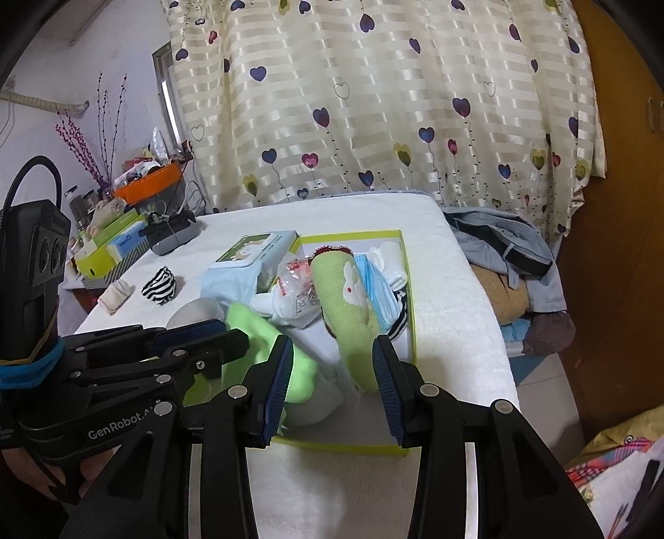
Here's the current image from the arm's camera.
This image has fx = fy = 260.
Give me the direct distance from the point at x=372, y=313 to the point at x=342, y=212. Use cm. A rough figure will do.
35 cm
Give me the direct distance from the point at x=330, y=180 to the point at x=257, y=347. Use cm. A rough figure will do.
69 cm
Give me the direct distance from the point at x=494, y=146 to the point at x=355, y=426. Use cm. A rough figure will do.
81 cm
In this picture, how far from the camera is the point at x=494, y=146? Use cm. A rough figure will do.
58 cm
Depth to the point at x=404, y=365, please. Use cm. A rough figure will do.
9 cm
Depth to the point at x=330, y=180, please. Use cm. A rough figure will do.
76 cm
is the point at x=372, y=313 closer than 30 cm to the camera
yes
Which one is more in the foreground, the point at x=342, y=212 or the point at x=257, y=347?
the point at x=257, y=347
